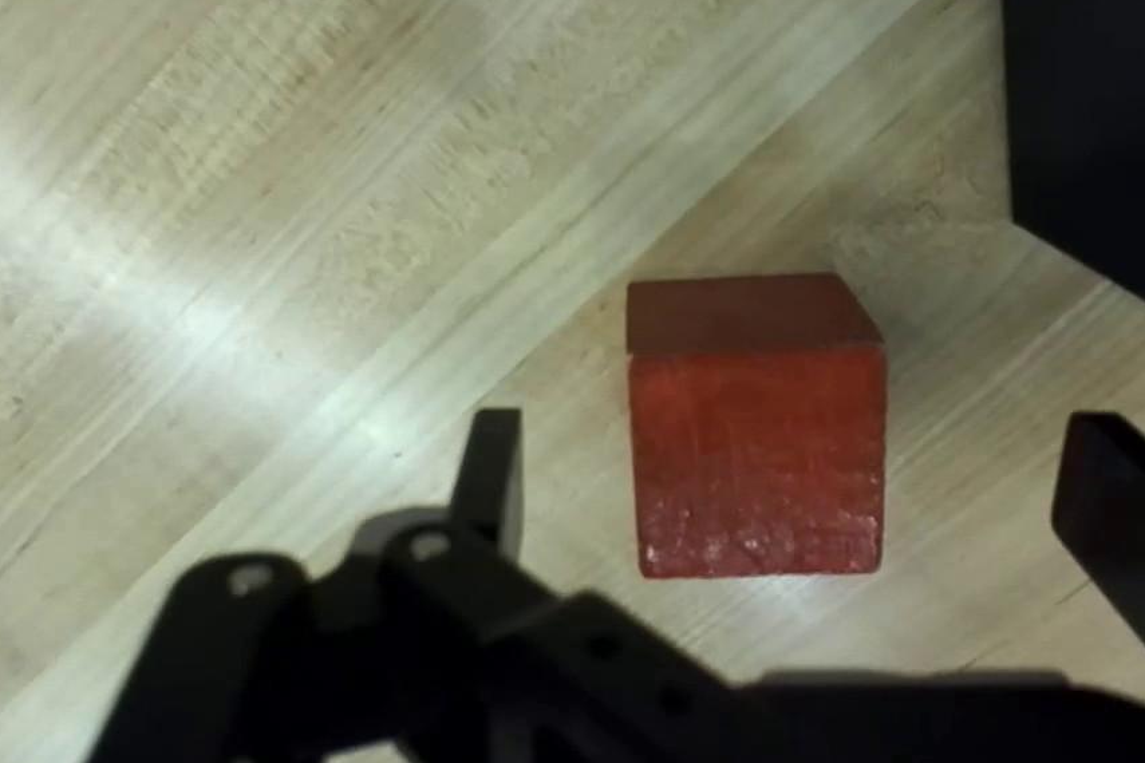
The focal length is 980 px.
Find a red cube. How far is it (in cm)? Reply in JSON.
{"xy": [758, 465], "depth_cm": 19.2}
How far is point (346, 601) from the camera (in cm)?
11.1
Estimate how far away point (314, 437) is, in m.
0.253
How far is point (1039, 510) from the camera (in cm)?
25.1
